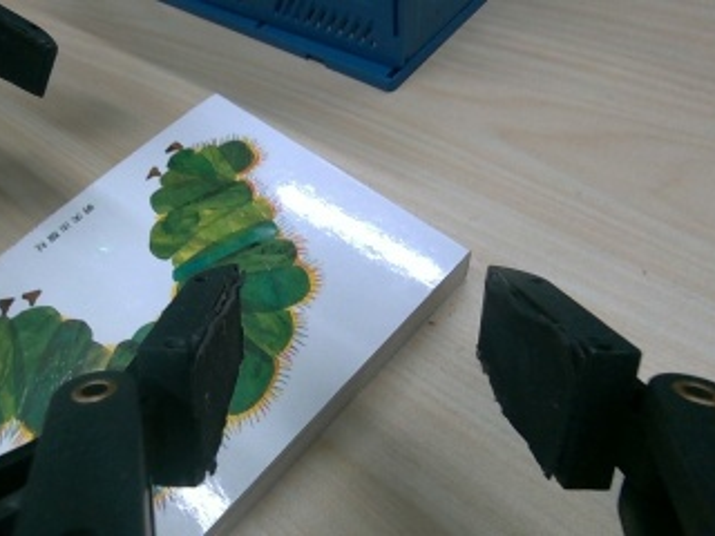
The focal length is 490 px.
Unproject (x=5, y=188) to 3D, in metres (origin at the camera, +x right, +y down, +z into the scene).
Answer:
(-0.159, -0.036, 0.206)

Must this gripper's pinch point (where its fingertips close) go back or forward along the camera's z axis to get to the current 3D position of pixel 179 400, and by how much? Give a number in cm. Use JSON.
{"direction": "back", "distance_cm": 4.6}

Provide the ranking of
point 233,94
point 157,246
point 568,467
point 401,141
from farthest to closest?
point 233,94 → point 401,141 → point 157,246 → point 568,467

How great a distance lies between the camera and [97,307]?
0.151 meters

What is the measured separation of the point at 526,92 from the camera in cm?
20.8

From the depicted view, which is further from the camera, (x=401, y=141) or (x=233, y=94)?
(x=233, y=94)

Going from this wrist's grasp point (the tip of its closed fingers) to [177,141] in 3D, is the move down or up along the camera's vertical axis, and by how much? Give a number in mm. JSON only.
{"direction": "up", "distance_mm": 56}

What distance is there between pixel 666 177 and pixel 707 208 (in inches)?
0.65

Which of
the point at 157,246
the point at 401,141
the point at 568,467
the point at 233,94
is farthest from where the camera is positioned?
the point at 233,94

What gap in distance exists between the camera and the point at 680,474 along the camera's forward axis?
0.056m

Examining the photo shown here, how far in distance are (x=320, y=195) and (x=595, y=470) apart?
0.117 metres

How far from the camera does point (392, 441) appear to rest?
0.452ft

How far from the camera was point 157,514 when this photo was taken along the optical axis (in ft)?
0.388

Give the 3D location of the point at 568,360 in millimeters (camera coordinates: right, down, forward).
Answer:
(30, 13, 71)

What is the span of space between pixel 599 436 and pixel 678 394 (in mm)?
12

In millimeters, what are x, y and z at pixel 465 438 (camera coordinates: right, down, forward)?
(30, 47, 137)

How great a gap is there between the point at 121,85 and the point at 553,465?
253 millimetres

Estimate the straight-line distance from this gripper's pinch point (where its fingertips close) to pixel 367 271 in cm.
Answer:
3.6

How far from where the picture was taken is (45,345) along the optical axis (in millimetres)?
146

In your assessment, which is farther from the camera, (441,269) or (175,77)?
(175,77)

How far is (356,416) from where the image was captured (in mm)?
142

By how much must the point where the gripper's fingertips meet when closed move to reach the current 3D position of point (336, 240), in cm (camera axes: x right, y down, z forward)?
(-0.7, -1.5, 4.3)

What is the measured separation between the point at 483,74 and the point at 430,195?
7.2cm

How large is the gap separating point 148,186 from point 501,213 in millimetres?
130

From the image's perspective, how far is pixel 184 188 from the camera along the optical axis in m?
0.174

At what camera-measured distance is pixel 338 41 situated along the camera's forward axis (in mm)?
222
